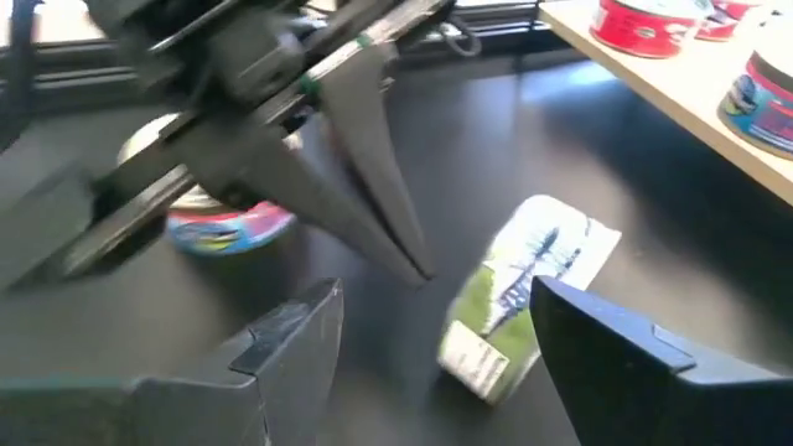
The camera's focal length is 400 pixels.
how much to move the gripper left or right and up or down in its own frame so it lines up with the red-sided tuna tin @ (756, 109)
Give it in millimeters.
Move 205 millimeters to the right and 36 millimeters up.
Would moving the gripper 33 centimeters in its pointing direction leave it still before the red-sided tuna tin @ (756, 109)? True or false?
false
